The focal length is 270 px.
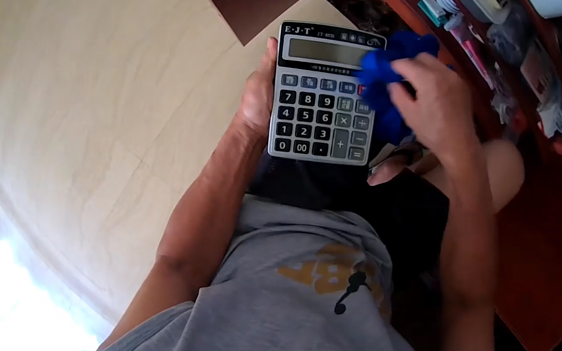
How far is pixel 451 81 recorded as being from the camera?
0.723ft

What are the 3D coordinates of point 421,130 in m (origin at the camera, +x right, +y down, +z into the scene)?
(0.147, -0.048, 0.255)

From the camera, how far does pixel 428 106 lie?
9.22 inches

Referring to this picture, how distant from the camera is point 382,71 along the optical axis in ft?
0.929

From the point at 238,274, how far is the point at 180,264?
78mm

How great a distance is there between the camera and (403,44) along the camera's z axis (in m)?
0.293

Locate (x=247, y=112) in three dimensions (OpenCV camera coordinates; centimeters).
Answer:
(-4.1, -7.7, 32.8)

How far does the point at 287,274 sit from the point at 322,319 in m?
0.095

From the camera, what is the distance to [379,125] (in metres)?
0.336

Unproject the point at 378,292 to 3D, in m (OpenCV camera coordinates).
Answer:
(0.129, 0.154, 0.321)

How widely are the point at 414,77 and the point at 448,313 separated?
0.295 meters

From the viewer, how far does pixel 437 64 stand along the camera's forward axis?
23.1cm

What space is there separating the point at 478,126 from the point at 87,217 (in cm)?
150.0

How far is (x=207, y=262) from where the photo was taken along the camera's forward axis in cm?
33.7

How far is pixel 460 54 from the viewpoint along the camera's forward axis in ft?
2.148

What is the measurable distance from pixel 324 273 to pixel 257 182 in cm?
16.7

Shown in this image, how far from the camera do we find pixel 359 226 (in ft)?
1.313
